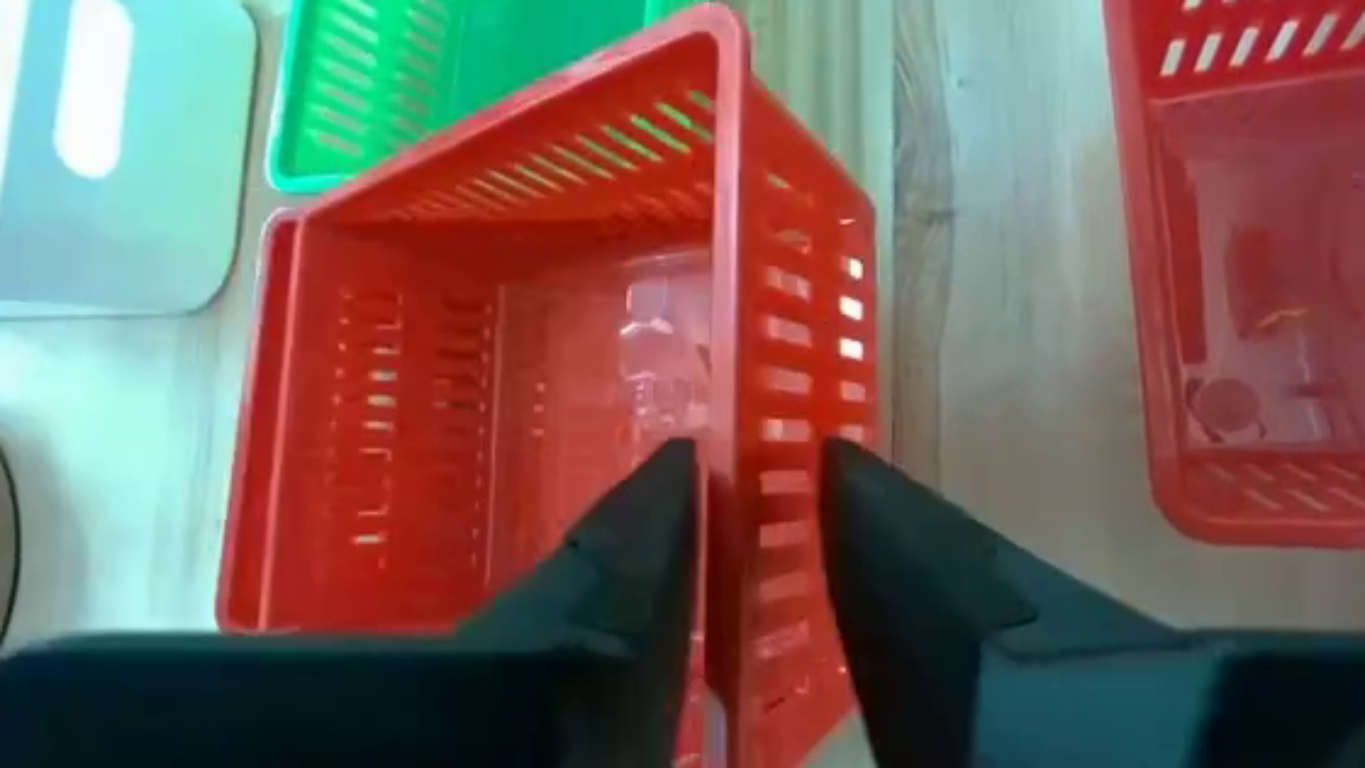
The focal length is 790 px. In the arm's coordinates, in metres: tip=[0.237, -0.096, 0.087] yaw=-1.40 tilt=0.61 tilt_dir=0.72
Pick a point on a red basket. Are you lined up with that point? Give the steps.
Red basket: at (1288, 1)
Going straight down, the gripper lands at: (768, 478)
Offset right in the image ≈ 0.097 m
Offset up in the image ≈ 0.101 m
Image right, in the arm's axes = (cos(yaw), sin(yaw)) = (cos(-1.40), sin(-1.40)) = (0.170, -0.985)
Image up, in the arm's axes = (-sin(yaw), cos(yaw)) = (0.985, 0.170)
Move = offset right × image right + offset up × image up = 0.097 × (0.170, -0.985) + 0.101 × (0.985, 0.170) = (0.116, -0.078) m
Goal = tip + move = (0.237, -0.096) + (0.116, -0.078) = (0.353, -0.174) m
Distance to move = √(0.116² + (-0.078)²) = 0.140 m
Lined up (within 0.02 m)? 0.140 ≥ 0.02, so no
